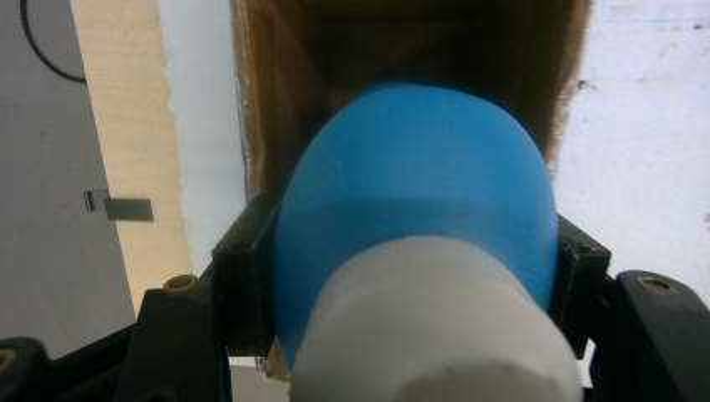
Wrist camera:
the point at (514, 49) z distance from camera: 14 centimeters.
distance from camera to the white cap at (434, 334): 5 centimeters.
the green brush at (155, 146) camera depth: Green brush not found.
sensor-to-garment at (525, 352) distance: Garment not visible.
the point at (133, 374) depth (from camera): 5 centimeters.
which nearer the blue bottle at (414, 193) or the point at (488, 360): The point at (488, 360).
